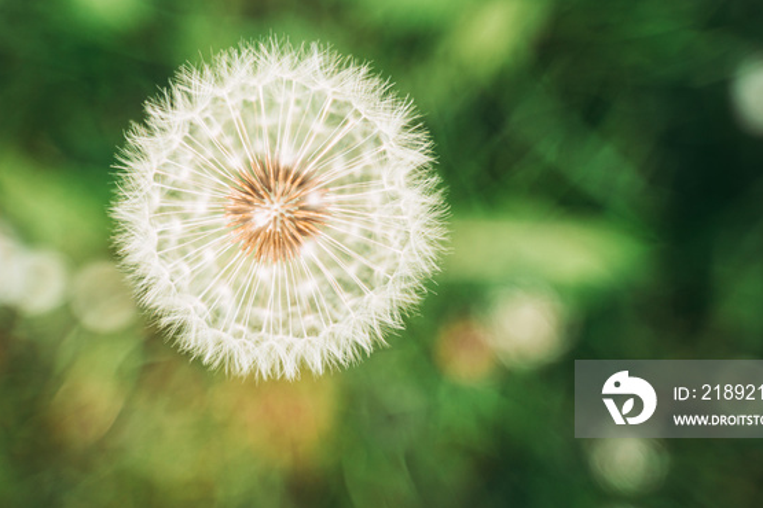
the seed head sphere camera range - 89 mm
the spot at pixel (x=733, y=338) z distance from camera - 111 mm
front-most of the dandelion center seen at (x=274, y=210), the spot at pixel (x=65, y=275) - the dandelion center seen at (x=274, y=210)
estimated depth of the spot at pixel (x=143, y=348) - 114 mm
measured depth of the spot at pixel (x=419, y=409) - 115 mm
